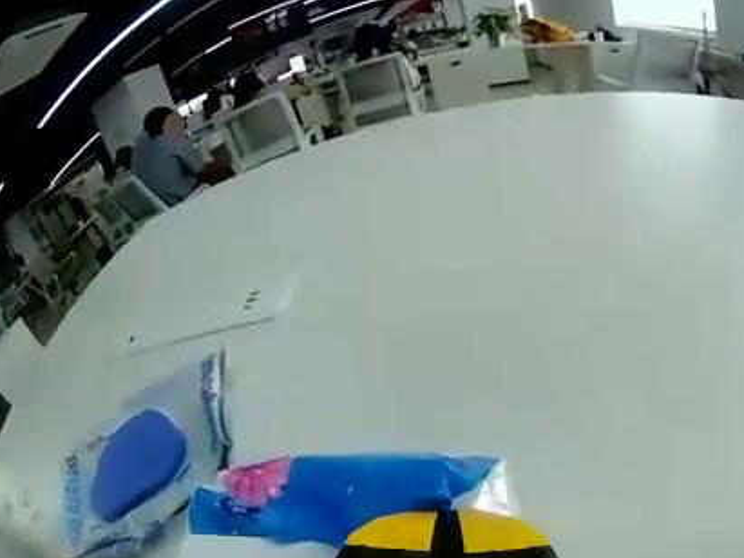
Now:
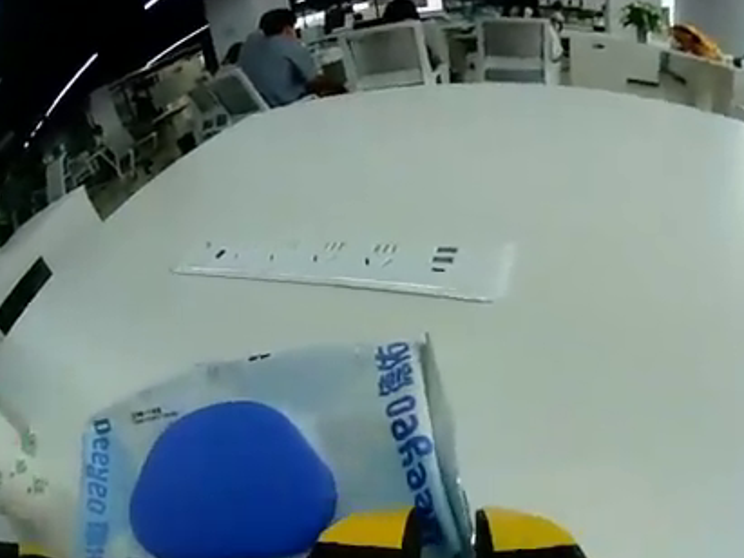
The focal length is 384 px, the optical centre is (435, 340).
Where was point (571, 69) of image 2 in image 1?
[434, 93]
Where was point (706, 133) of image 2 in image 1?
[506, 121]
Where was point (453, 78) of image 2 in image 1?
[328, 134]
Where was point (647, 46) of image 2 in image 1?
[501, 48]
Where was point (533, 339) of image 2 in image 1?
[293, 336]
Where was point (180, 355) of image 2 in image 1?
[114, 412]
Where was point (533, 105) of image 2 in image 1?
[350, 155]
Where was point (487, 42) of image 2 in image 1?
[350, 90]
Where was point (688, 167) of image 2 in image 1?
[464, 163]
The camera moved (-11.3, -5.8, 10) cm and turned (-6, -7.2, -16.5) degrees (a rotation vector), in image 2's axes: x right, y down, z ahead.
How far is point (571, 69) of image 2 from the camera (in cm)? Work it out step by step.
In image 1: (434, 93)
Lens distortion: too large to triangulate
Depth by eye ≈ 222.6 cm
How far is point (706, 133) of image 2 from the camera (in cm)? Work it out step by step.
In image 1: (506, 121)
Lens distortion: too large to triangulate
Depth by eye ≈ 41.1 cm
